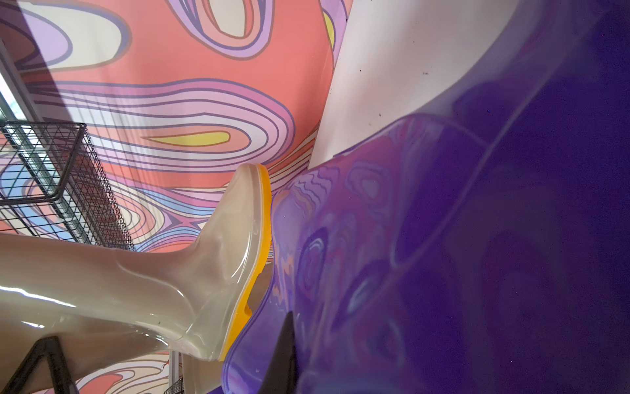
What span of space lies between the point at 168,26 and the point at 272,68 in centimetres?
15.7

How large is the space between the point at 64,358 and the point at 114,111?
0.319m

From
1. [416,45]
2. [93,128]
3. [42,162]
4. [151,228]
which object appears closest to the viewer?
[416,45]

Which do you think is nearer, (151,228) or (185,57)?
(185,57)

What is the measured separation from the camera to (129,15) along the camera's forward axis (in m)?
0.293

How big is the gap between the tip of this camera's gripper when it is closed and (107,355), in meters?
0.292

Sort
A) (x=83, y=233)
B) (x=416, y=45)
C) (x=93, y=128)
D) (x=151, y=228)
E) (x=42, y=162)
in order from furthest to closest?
(x=151, y=228), (x=83, y=233), (x=93, y=128), (x=42, y=162), (x=416, y=45)

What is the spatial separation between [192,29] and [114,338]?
0.391m

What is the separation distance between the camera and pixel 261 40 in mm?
360

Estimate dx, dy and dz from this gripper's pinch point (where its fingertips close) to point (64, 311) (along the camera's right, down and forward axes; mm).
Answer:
(-239, 56, 123)

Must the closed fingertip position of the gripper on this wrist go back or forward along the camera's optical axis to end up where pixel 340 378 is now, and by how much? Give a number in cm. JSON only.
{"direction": "back", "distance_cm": 3.4}

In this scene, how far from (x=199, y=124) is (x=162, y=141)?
0.073 meters

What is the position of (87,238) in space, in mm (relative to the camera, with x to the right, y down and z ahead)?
(-434, 78, 441)

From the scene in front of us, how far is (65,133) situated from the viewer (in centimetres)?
33.7

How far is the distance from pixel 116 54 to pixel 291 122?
0.290 meters

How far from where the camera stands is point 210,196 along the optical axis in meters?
0.529

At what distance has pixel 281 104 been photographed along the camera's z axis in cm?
44.0

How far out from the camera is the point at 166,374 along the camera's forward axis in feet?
2.482

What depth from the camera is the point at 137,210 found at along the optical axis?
486 millimetres

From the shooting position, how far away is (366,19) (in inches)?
12.20

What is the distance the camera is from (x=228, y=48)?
13.89 inches

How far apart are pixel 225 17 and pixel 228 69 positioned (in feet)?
0.221

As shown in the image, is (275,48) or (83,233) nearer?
(275,48)

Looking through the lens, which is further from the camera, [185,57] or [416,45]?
[185,57]

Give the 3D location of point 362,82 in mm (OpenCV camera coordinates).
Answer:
(87, -158, 328)

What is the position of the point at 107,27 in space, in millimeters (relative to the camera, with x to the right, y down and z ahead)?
(-261, -210, 293)

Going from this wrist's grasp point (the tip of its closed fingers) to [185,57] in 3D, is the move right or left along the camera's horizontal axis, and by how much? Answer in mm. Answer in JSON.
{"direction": "left", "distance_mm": 185}
